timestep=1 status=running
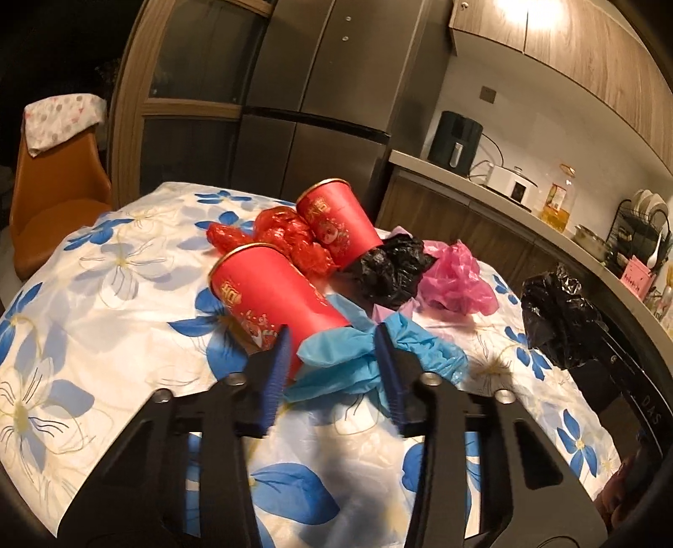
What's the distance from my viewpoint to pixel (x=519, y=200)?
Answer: 0.869 m
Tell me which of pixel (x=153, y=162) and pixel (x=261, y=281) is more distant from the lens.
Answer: Pixel (x=153, y=162)
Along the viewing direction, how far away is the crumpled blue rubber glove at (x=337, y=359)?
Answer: 0.118 m
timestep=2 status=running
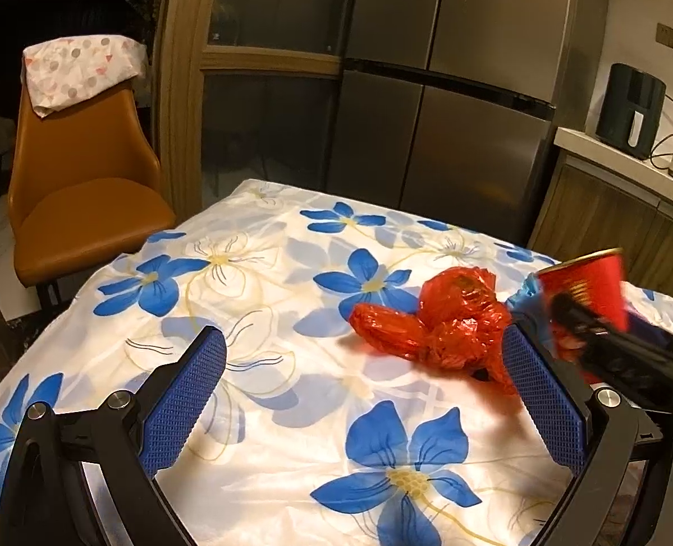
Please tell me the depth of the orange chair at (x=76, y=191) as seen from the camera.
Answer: 0.763 m
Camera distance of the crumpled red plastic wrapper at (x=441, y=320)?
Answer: 0.213 m
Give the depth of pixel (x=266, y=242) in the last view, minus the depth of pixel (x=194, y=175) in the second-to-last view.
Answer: -0.715 m
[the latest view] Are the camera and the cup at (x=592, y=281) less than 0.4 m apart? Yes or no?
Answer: Yes
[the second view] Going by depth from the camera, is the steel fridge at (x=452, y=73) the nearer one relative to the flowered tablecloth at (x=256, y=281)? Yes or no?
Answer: No
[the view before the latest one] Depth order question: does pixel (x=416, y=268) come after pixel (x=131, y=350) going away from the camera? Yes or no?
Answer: Yes
